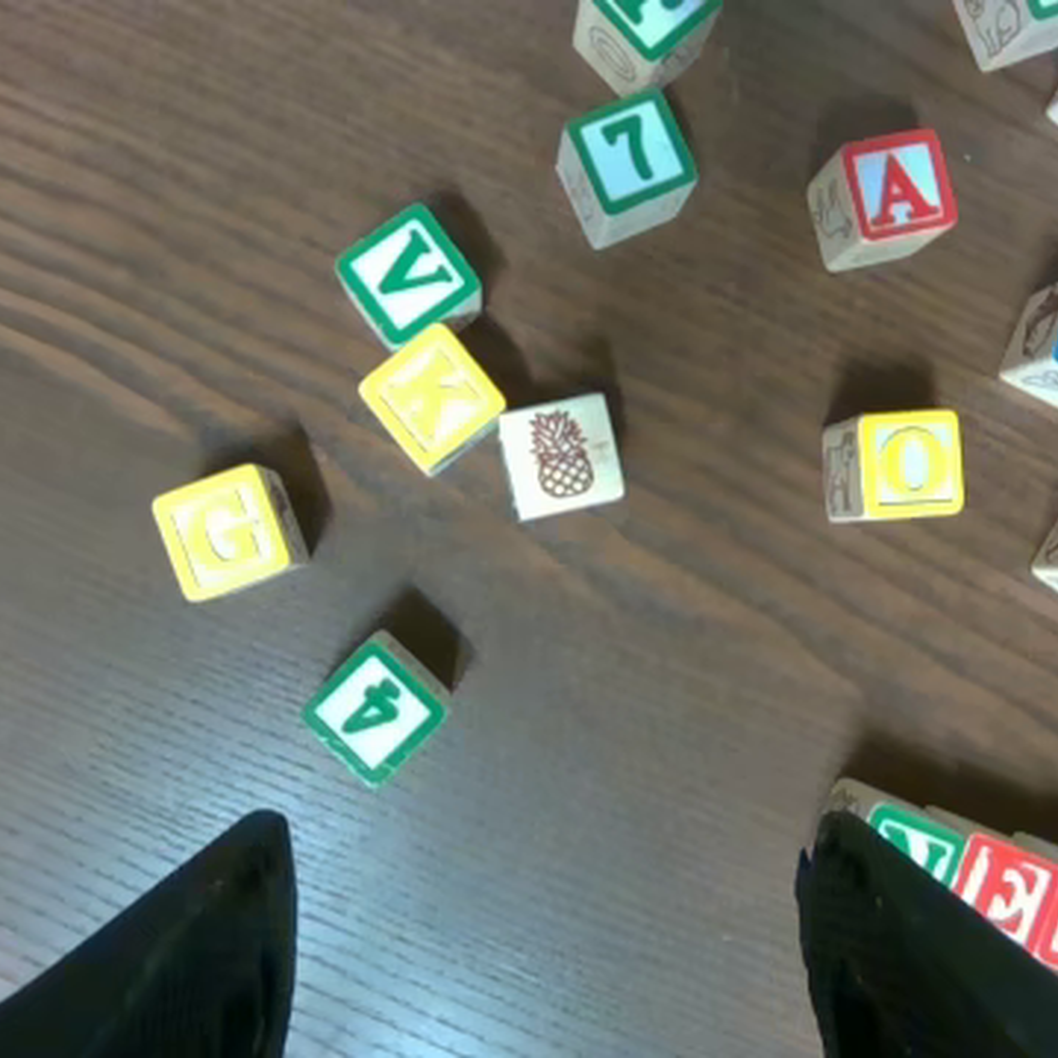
With an aperture of 2.1 centimeters, is the gripper too narrow for the red-edged cube at (883,207)? True or false?
Answer: True.
Moving the red-edged cube at (883,207) horizontally to reach the yellow cube at (433,398): right or left?
Answer: Left.
Which lateral direction should the block at (224,515) be displaced in so that it is horizontally centred in the frame, the camera remaining stationary?
Answer: Right.
Keeping the red-edged cube at (883,207) where it is, which way must the pineapple drawing be moved to reach it, right or left?
Answer: Right.
Looking at the frame, which way is the red-edged cube at (883,207) from the block at (224,515), up or down?
Answer: Up.
